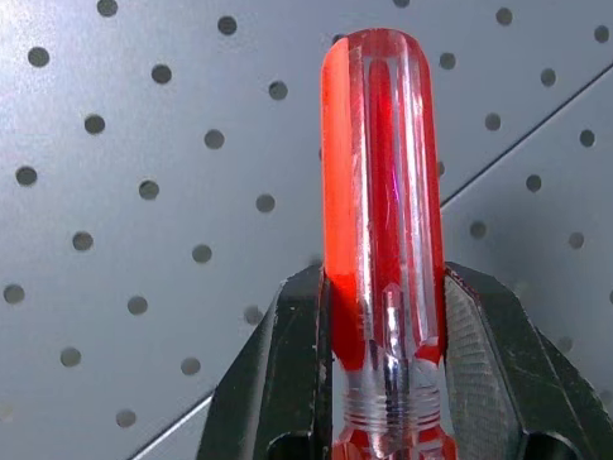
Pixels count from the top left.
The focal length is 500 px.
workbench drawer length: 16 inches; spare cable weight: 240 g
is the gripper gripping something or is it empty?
gripping something
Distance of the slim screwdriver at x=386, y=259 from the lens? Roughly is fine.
4 inches
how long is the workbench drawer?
16 inches
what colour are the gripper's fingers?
the gripper's fingers are black.
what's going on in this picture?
a black two-fingered gripper is holding a screwdriver with a see-through red handle above a grey surface dotted with holes.
